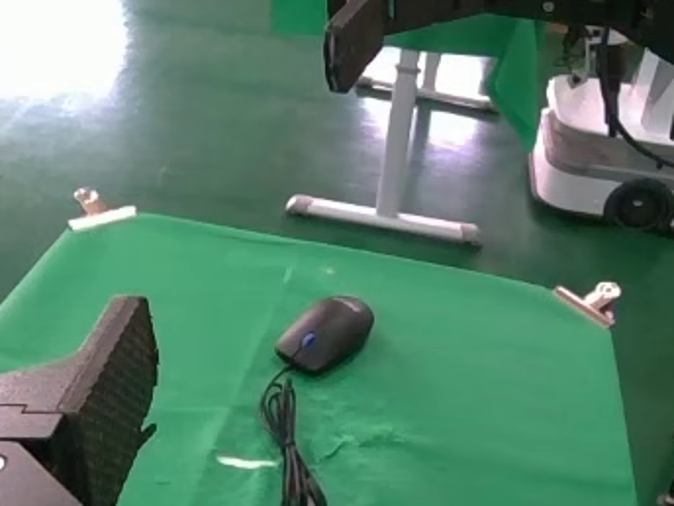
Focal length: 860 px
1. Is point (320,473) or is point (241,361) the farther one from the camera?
point (241,361)
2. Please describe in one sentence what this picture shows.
A computer mouse with a bundled cable rests on a cloth-covered table secured with metal clips, with dark gripper parts at the edges of the view and a wheeled machine in the background.
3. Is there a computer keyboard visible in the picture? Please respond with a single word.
No
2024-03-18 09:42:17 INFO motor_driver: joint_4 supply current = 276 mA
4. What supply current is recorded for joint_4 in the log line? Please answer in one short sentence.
The recorded supply current for joint_4 is 276 mA.
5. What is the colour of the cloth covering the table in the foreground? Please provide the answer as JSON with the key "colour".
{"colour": "green"}
